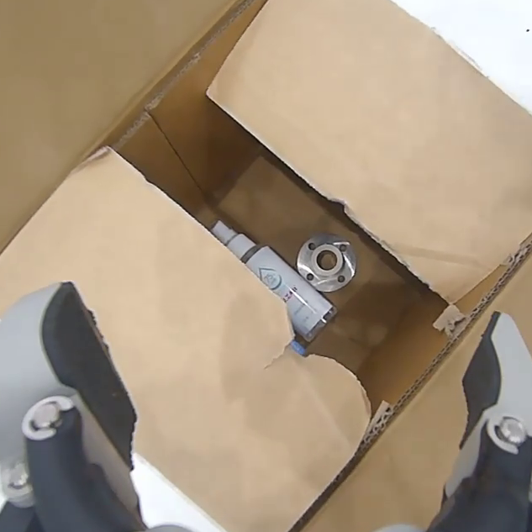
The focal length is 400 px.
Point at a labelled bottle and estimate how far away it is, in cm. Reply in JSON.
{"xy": [308, 310], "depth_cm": 33.5}
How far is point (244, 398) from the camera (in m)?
0.221
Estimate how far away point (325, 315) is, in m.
0.342
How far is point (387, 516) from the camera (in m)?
0.204
